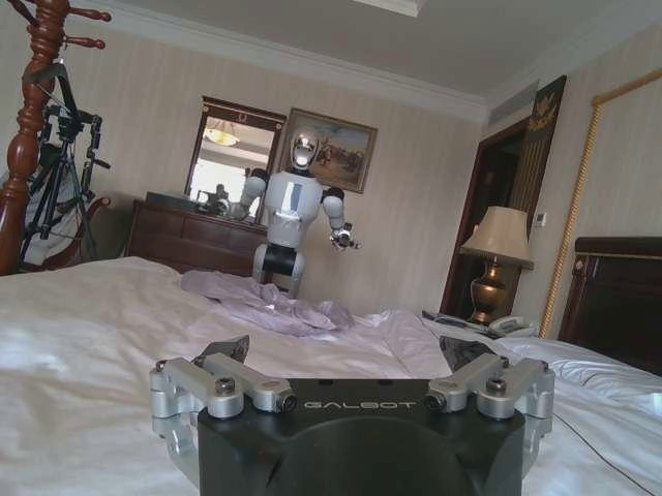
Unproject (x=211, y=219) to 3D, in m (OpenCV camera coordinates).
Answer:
(-0.895, -0.244, 3.150)

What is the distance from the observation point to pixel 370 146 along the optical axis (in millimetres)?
3680

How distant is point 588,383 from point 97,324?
54.77 inches

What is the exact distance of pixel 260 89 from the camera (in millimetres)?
3613

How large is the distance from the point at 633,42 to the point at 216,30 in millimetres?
3058

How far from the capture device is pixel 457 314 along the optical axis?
3.658 metres

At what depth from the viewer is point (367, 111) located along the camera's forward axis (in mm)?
3681

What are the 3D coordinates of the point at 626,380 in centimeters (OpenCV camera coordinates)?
(91.8, 39.9, 123.3)

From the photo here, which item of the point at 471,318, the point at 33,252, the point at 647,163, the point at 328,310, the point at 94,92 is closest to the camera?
the point at 328,310

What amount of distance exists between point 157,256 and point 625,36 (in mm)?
3269

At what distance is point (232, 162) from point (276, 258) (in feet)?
5.687

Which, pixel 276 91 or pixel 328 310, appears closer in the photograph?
pixel 328 310

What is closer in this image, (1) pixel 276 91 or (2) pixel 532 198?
(2) pixel 532 198

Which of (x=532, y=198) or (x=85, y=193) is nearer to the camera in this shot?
(x=85, y=193)

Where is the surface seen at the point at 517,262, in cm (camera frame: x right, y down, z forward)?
(111.9, 7.1, 237.0)

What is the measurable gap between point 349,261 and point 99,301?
2.853m

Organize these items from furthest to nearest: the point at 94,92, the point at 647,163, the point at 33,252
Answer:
the point at 94,92
the point at 33,252
the point at 647,163

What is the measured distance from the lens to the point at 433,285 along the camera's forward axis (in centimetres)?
376.5

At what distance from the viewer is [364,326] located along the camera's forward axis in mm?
1666

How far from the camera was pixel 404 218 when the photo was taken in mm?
3738

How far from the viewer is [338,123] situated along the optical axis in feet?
11.978

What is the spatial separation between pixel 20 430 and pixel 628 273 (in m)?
2.038

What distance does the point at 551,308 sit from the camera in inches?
86.62
